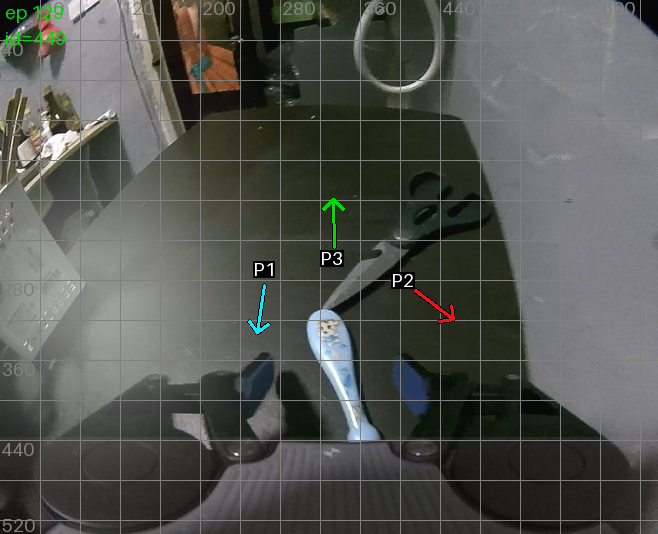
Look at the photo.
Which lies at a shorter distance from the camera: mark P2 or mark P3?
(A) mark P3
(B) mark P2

(B)

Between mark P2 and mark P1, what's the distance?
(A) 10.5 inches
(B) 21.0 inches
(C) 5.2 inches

(C)

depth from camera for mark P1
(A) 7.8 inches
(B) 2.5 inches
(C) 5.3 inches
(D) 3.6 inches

(A)

